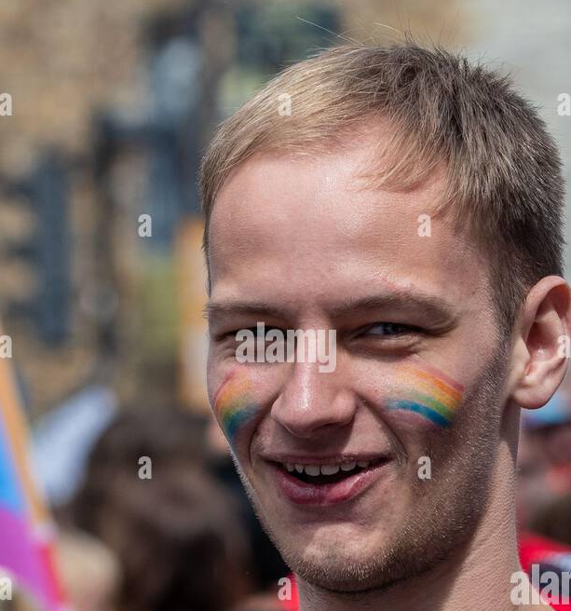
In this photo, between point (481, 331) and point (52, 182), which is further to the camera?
point (52, 182)

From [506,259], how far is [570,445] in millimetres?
4373

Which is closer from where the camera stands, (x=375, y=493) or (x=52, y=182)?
(x=375, y=493)

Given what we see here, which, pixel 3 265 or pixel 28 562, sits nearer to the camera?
pixel 28 562

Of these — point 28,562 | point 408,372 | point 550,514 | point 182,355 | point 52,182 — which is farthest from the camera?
point 182,355

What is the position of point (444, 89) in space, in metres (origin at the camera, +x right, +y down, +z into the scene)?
(0.13, -0.17, 1.46)

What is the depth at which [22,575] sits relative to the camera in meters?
3.39

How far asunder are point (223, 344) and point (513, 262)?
0.80 ft

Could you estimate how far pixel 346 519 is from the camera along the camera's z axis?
139 centimetres

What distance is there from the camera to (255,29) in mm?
12542

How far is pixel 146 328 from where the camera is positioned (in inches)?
582

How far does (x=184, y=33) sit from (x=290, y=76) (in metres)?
12.4

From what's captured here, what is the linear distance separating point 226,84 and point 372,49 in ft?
36.1

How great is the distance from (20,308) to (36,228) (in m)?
3.04

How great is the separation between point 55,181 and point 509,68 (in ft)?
32.7

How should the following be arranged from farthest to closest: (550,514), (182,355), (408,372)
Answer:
(182,355), (550,514), (408,372)

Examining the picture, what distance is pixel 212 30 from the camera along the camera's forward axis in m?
13.0

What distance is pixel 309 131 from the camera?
4.67ft

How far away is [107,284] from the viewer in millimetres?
15542

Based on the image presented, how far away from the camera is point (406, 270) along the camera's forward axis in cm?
138

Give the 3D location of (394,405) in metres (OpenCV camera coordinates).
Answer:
(0.08, 0.08, 1.38)

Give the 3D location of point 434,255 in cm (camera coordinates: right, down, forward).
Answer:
(11, -4, 138)

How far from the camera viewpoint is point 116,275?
15538mm
